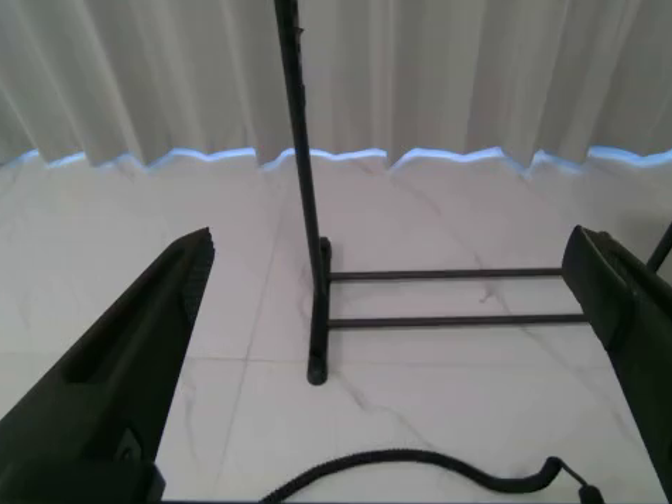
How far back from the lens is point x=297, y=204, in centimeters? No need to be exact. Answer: 135 cm from the camera.
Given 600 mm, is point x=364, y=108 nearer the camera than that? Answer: Nope
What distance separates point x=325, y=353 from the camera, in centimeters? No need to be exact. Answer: It's about 93 cm away.
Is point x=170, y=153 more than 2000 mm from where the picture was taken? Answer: Nope
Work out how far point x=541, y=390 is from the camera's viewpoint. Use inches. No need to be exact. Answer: Looks like 35 in.
